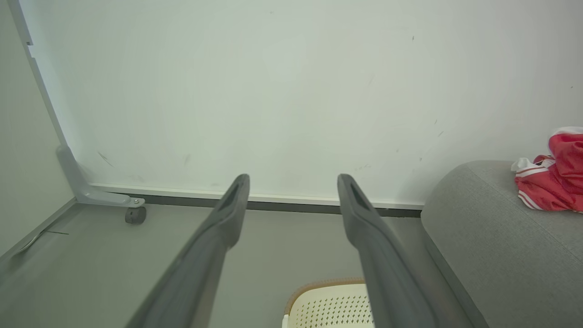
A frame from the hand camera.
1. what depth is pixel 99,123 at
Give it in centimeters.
Roughly 62.6 cm.
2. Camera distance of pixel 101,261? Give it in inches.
I'd say 22.6 in.
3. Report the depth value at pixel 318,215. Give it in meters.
Depth: 0.823 m.
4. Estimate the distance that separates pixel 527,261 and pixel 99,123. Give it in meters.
It comes to 1.093 m.
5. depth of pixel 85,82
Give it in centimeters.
Estimated at 56.9 cm.
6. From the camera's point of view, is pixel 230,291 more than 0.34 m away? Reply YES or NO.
YES
